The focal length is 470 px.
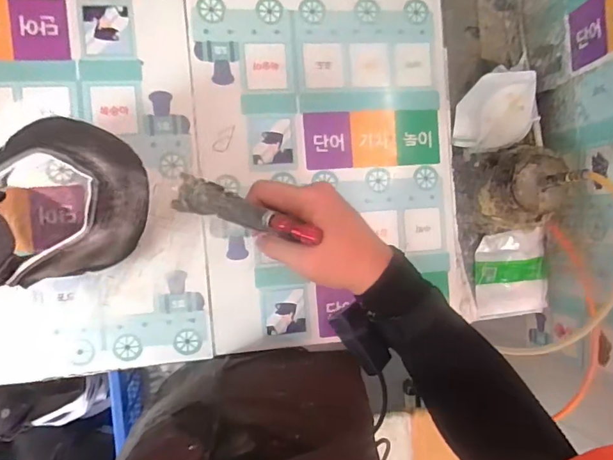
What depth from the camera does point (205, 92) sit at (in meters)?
0.717

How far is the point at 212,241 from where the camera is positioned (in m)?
0.705

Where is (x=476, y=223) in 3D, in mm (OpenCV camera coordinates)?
(280, -10, 752)

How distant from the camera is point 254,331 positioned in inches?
27.82

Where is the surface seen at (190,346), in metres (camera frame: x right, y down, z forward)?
(-0.171, 0.174, 0.698)

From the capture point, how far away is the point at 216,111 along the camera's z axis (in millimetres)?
719

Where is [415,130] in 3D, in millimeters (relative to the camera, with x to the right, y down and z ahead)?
(175, -157, 746)

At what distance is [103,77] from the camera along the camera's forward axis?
70.0cm

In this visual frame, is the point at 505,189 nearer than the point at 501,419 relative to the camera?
No

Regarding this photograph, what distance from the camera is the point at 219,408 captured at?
45.5cm

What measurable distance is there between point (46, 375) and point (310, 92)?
564 mm

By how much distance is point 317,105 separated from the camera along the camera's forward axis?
0.732m

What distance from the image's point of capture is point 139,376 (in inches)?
53.85

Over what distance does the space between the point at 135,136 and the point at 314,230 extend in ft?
1.420

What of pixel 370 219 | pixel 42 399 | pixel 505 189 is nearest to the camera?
pixel 505 189

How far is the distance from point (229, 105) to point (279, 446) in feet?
1.617

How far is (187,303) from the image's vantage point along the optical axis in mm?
699

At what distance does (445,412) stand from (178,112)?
547 mm

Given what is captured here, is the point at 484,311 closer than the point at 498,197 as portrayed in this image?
No

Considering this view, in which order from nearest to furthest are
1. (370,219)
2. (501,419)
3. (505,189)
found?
(501,419)
(505,189)
(370,219)

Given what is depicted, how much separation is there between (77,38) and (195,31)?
161mm

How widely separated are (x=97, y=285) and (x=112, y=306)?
3.7 cm

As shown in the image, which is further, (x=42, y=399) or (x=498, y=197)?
(x=42, y=399)
